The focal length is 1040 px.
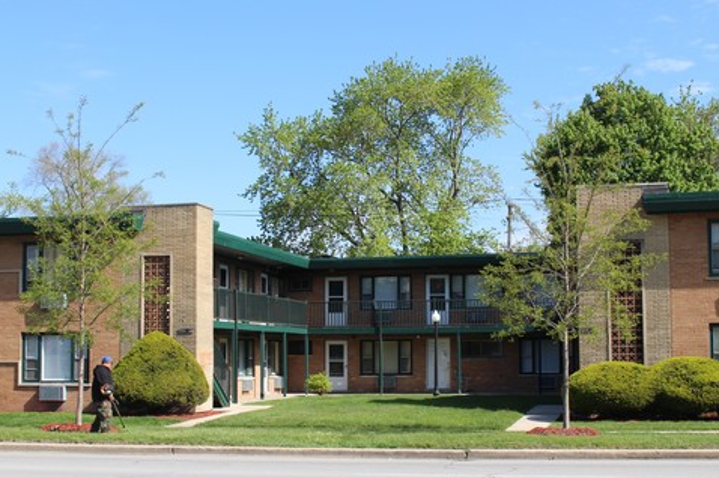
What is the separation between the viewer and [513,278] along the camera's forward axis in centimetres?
2186

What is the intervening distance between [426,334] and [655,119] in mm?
16387

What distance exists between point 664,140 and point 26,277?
2897 cm

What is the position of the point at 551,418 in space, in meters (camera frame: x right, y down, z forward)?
(4.90, 4.59, 26.41)

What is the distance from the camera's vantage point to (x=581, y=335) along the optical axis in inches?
879

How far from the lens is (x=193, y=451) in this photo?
19.3 meters

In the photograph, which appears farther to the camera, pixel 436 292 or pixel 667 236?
pixel 436 292

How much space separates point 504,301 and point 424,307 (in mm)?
17434

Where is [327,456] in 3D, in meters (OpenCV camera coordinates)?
(-0.58, 3.91, 18.65)

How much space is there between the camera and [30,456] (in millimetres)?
18974

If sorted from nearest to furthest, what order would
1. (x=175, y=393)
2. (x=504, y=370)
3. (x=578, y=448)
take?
(x=578, y=448)
(x=175, y=393)
(x=504, y=370)

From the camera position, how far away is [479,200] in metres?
57.7

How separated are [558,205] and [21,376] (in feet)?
55.4

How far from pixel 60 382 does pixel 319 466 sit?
1567 cm

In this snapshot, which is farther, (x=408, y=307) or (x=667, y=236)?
(x=408, y=307)

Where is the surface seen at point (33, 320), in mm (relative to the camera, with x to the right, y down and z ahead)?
(-7643, 1927, 24592)

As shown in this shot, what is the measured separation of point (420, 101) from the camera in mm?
57014

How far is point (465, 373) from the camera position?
39.6 meters

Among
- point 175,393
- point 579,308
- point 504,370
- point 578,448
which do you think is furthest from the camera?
point 504,370

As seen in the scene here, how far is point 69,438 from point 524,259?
10.3 m

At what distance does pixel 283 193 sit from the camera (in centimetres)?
5878

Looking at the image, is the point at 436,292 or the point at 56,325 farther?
the point at 436,292

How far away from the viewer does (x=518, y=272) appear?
24178 millimetres
